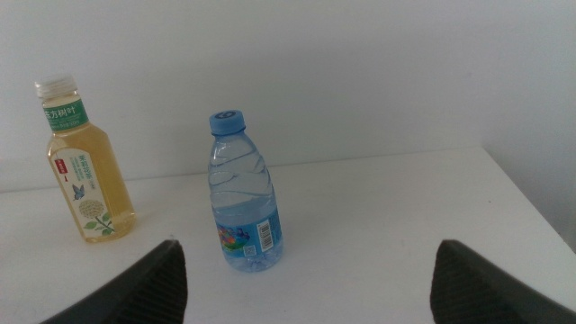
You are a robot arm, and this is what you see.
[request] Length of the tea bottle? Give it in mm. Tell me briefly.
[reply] It comes to about 200 mm.
